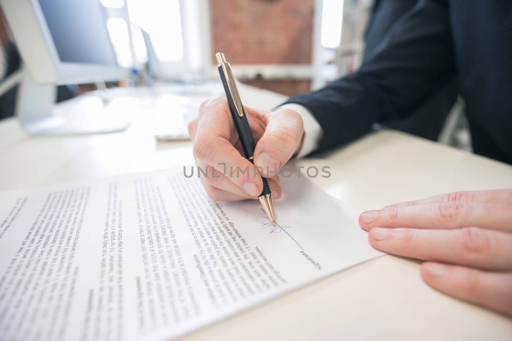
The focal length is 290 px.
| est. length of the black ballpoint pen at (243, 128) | 13 cm. |
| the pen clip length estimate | 5 cm. |
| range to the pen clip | 21 cm. |
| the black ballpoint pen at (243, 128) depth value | 21 cm. |
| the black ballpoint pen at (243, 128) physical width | 1 cm. |
